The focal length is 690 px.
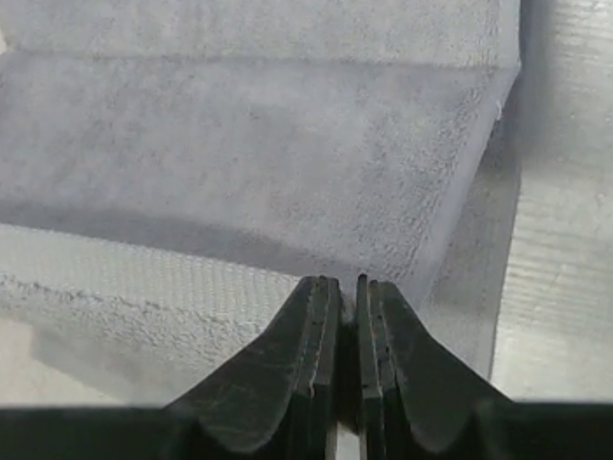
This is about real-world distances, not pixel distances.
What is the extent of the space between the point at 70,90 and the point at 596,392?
0.832 ft

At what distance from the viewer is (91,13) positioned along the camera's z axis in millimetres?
318

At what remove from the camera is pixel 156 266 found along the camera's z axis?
0.182 metres

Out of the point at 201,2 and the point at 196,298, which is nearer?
the point at 196,298

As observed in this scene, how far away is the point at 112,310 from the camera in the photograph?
0.190m

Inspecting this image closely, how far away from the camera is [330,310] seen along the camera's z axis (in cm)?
12.0

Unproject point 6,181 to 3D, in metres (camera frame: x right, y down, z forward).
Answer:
(-0.115, -0.019, 0.271)

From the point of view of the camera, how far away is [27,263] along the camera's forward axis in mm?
202

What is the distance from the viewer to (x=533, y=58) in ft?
0.809

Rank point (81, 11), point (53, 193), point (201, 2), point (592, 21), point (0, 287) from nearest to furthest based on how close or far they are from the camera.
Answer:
point (0, 287) < point (592, 21) < point (53, 193) < point (201, 2) < point (81, 11)

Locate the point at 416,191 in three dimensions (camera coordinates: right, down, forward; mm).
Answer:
(32, -11, 198)

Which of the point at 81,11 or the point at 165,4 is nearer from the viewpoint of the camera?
the point at 165,4

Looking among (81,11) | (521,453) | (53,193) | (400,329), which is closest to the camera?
(521,453)

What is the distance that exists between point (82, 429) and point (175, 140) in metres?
0.237

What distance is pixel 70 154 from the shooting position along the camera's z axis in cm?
27.4

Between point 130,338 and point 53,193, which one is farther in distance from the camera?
point 53,193

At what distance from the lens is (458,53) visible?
242 millimetres

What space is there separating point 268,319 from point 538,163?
0.137 metres

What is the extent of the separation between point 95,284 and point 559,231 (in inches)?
6.55

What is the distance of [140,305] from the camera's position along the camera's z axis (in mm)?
185

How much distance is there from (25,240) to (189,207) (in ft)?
0.176

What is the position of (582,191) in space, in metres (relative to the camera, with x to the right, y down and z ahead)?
(0.102, -0.014, 0.248)

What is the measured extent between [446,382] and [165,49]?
0.252 meters
